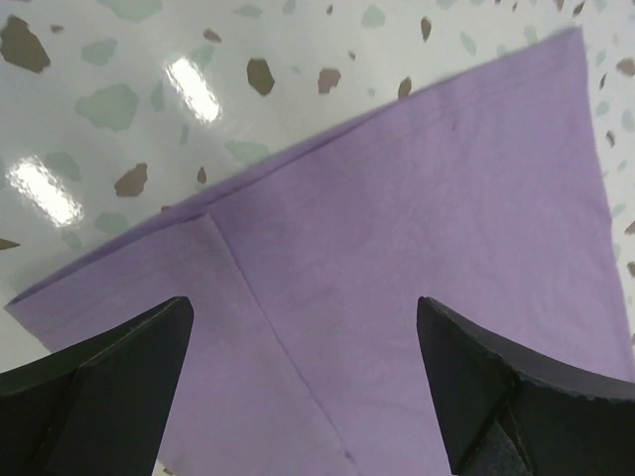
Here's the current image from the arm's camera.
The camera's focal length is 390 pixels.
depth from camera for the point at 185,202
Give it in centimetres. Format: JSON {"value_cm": 20.7}
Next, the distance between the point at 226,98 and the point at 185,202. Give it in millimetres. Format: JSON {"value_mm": 60}
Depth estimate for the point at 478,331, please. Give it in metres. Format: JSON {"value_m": 0.105}
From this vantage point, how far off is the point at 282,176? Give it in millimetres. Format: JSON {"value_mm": 222}
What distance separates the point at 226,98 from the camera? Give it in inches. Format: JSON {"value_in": 8.0}
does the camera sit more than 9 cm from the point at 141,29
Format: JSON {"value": true}
